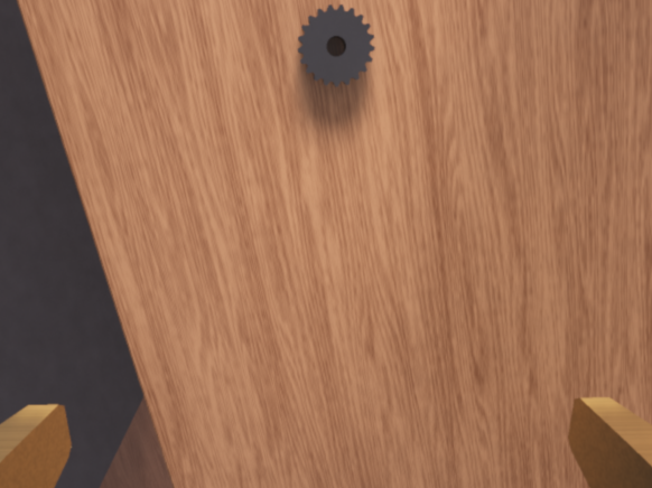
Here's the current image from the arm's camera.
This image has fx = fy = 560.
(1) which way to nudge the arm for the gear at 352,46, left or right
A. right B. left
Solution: A. right
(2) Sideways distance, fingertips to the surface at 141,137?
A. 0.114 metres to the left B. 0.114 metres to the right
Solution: A. 0.114 metres to the left
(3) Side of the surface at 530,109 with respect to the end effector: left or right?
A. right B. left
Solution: A. right
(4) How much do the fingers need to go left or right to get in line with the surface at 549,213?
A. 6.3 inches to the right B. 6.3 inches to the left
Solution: A. 6.3 inches to the right
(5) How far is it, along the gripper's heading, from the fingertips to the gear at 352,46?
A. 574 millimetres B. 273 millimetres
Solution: B. 273 millimetres
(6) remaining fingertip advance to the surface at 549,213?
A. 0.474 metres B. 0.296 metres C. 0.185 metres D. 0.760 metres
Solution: B. 0.296 metres
